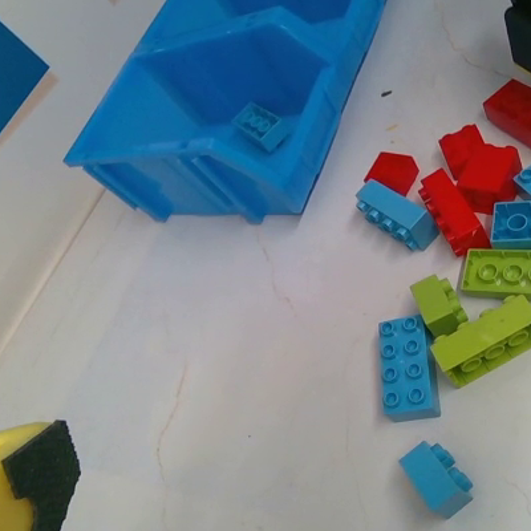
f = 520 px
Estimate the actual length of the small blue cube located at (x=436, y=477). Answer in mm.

Around 40 mm

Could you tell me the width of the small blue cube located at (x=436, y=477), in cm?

Around 2.5 cm

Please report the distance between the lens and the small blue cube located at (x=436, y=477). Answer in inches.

Around 11.0 in

